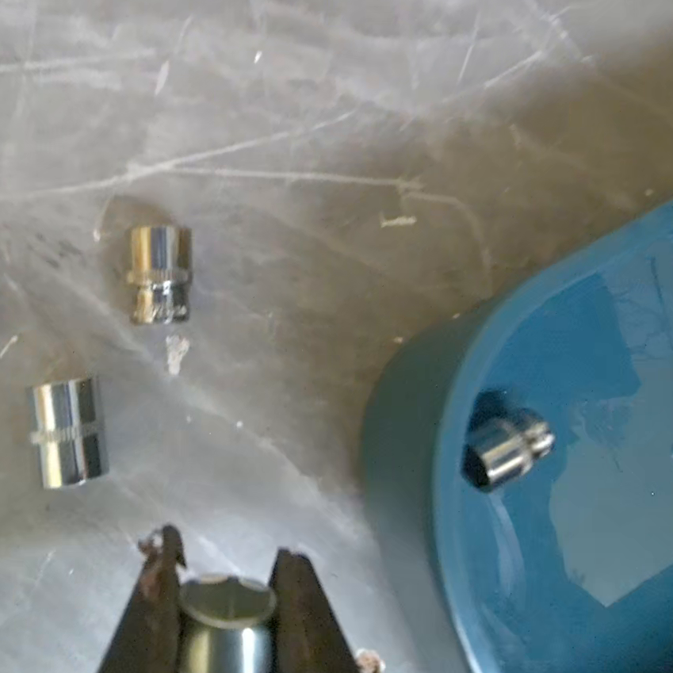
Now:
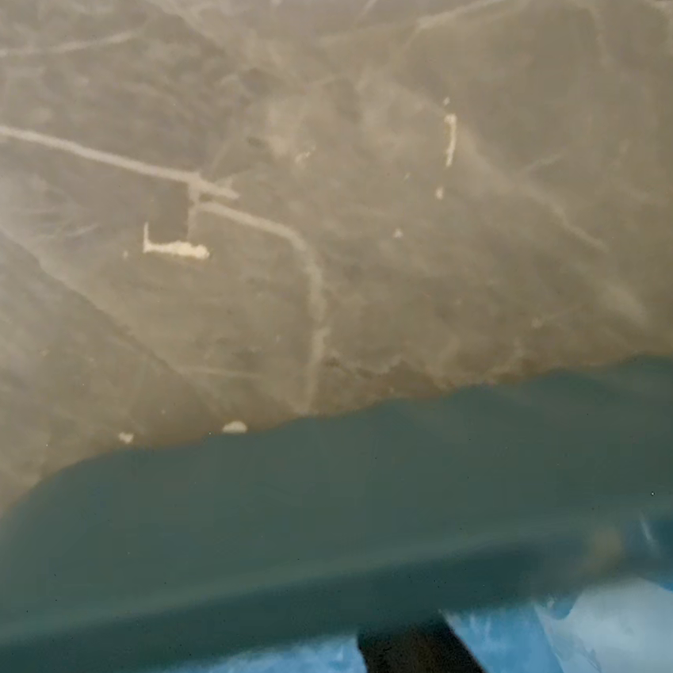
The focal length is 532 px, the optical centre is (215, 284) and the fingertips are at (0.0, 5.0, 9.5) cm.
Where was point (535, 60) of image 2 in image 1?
[540, 93]
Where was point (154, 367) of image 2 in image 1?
[403, 292]
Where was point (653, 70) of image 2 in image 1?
[593, 88]
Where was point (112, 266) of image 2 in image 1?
[368, 238]
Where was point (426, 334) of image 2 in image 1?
[536, 239]
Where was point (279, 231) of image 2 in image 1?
[449, 200]
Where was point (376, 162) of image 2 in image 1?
[484, 154]
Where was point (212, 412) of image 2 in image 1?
[443, 311]
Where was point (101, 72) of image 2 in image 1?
[339, 135]
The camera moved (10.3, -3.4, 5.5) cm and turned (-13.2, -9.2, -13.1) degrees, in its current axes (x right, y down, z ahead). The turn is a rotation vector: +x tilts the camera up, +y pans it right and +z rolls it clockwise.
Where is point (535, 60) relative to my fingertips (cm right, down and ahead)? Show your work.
Same point in image 1: (540, 93)
Lens distortion: small
Without the rotation = (540, 93) rotated by (13.2, 9.2, 13.1) degrees = (781, 16)
Parallax in x = 781 - 535 = 246 px
Pixels from centre = 781 - 215 = 566 px
Depth = (focal length · move right - pixels from centre · move ahead) / parallax = (532 · 10.3 - 566 · 5.5) / 246 = (5479.6 - 3113) / 246 = 2366.6 / 246 = 9.6 cm
Right of the camera ≈ 5.8 cm
Down from the camera ≈ -3.8 cm
Offset = (right, down, depth) - fingertips = (5.8, -3.8, 9.6) - (0.0, 5.0, 9.5) = (5.8, -8.8, 0.1) cm
If I closed now, would that point be between the fingertips? no
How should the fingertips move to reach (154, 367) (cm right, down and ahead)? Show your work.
Same point in image 1: (403, 292)
Lens distortion: small
Without the rotation = (403, 292) rotated by (13.2, 9.2, 13.1) degrees = (516, 222)
Parallax in x = 516 - 154 = 362 px
Pixels from centre = 516 - 215 = 301 px
Depth = (focal length · move right - pixels from centre · move ahead) / parallax = (532 · 10.3 - 301 · 5.5) / 362 = (5479.6 - 1655.5) / 362 = 3824.1 / 362 = 10.6 cm
Right of the camera ≈ -1.2 cm
Down from the camera ≈ 1.5 cm
Offset = (right, down, depth) - fingertips = (-1.2, 1.5, 10.6) - (0.0, 5.0, 9.5) = (-1.2, -3.5, 1.1) cm
If I closed now, would that point be between the fingertips? no
